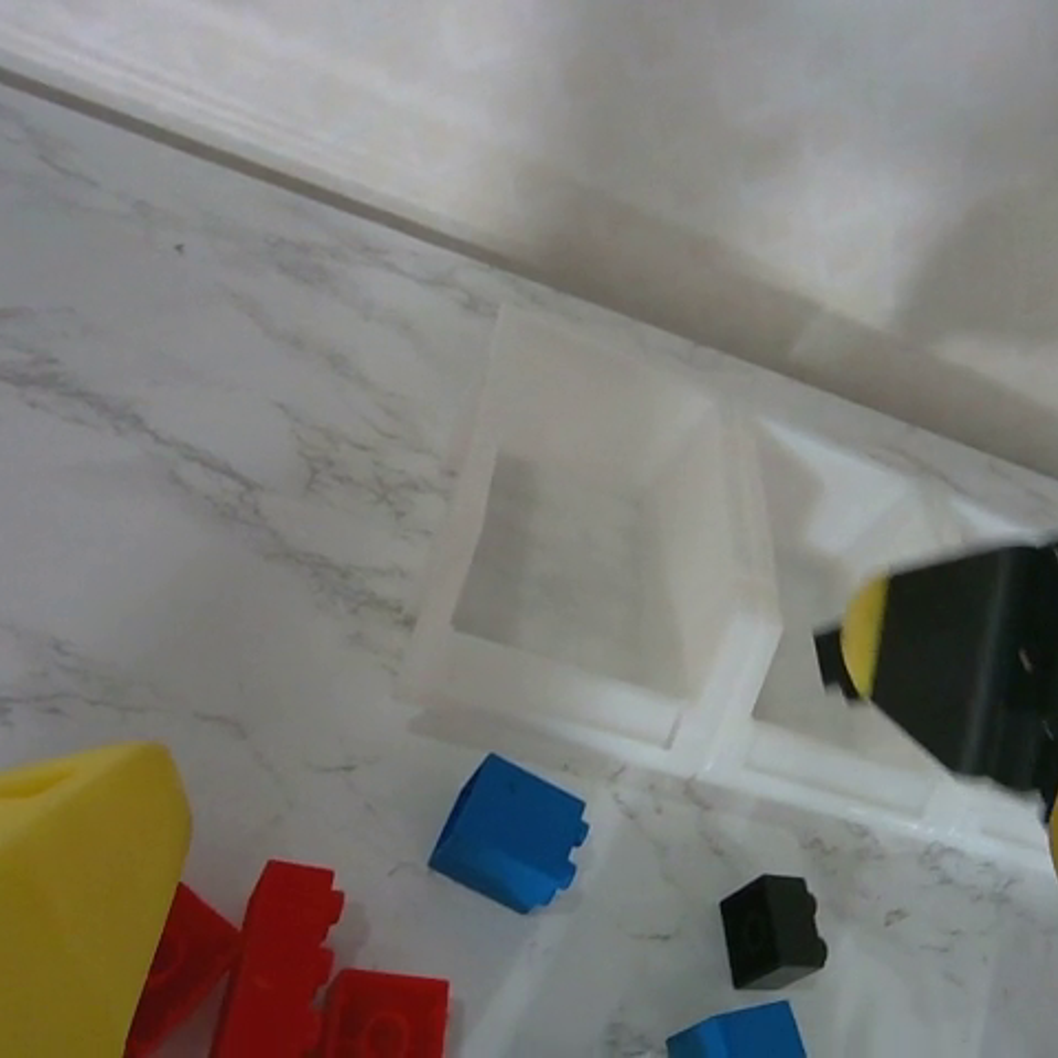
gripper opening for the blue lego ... 4.5 cm
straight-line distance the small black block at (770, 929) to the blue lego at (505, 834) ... 10.3 cm
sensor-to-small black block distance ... 30.4 cm
